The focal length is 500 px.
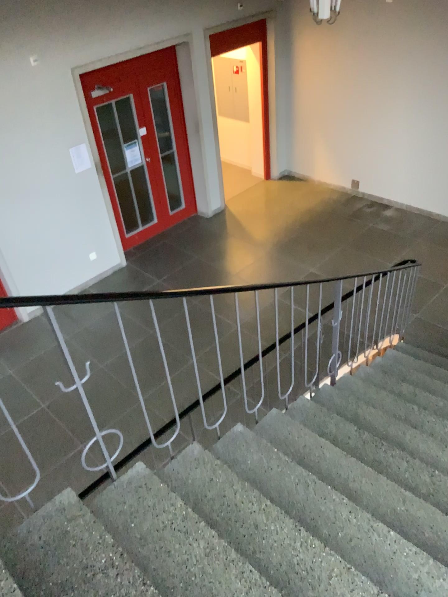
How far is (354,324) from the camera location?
357 cm

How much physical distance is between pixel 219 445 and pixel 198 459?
0.67ft

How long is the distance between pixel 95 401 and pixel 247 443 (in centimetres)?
220

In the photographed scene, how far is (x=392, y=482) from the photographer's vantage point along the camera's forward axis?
2.48 meters

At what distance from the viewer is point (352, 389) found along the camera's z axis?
3.51 metres

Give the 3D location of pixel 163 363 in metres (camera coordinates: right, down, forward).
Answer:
(-0.25, 0.30, 2.06)

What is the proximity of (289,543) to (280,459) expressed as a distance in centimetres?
50

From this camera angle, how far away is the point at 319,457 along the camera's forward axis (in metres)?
2.53

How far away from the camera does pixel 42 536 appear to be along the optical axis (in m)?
1.69

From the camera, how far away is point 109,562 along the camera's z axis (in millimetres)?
1612

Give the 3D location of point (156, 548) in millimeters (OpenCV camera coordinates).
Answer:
(-239, 917, 1786)

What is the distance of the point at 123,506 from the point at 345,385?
2.07 meters

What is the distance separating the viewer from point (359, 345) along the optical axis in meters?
3.76

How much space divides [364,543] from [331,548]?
14 centimetres

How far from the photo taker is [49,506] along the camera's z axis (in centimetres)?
182

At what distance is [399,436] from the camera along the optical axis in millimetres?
2971

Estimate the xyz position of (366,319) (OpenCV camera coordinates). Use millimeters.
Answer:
(1069, 204, 3721)
